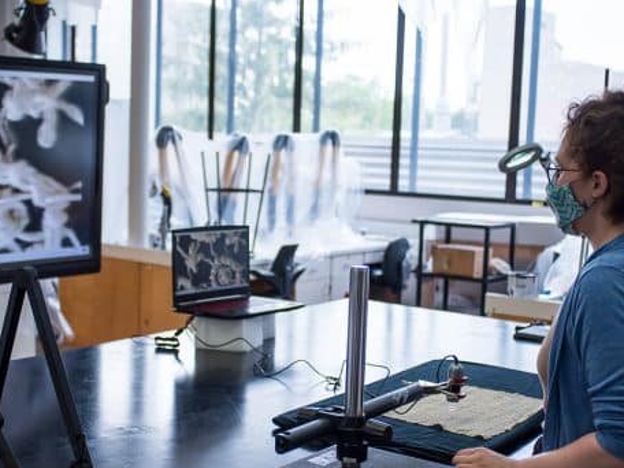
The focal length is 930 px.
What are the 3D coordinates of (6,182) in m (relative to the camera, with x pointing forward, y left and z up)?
(2.03, 0.67, 0.11)

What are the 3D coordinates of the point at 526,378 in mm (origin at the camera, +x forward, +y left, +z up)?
(2024, -467, -315)

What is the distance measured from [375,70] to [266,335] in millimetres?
4916

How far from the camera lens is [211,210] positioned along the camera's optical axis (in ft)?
18.5

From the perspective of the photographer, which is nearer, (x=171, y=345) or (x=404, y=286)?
(x=171, y=345)

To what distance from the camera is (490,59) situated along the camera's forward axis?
650cm

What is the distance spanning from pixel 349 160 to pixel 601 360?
495cm

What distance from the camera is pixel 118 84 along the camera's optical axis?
8.40 m

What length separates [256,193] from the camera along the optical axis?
5.62 m

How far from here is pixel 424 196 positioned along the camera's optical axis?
22.3 feet

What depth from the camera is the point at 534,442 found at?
1618 millimetres

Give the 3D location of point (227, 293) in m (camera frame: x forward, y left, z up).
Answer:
(2.30, 0.21, -0.15)

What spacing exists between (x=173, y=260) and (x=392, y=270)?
11.9 ft

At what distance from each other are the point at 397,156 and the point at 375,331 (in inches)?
177

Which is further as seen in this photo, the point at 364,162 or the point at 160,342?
the point at 364,162

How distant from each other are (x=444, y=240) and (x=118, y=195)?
2.28 m

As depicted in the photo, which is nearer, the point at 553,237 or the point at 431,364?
the point at 431,364

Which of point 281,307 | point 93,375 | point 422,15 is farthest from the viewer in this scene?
point 422,15

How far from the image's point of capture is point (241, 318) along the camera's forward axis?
2.23 meters

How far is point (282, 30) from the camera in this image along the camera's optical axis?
294 inches

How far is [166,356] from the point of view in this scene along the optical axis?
7.12 feet

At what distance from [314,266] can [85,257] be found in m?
3.38

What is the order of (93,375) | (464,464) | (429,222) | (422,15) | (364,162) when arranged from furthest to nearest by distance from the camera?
(364,162) → (429,222) → (422,15) → (93,375) → (464,464)
